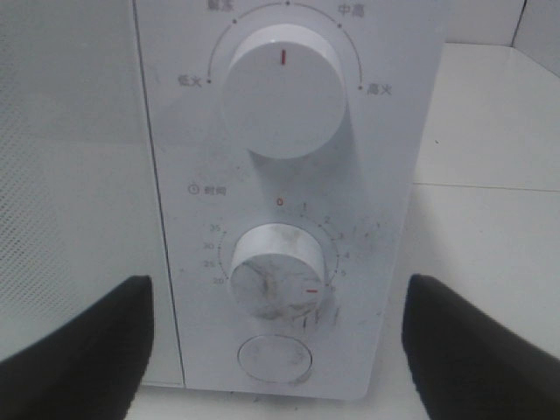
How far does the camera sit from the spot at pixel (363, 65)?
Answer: Approx. 0.137 meters
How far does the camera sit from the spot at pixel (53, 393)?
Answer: Approx. 0.068 meters
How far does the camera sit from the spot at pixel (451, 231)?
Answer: Approx. 0.385 meters
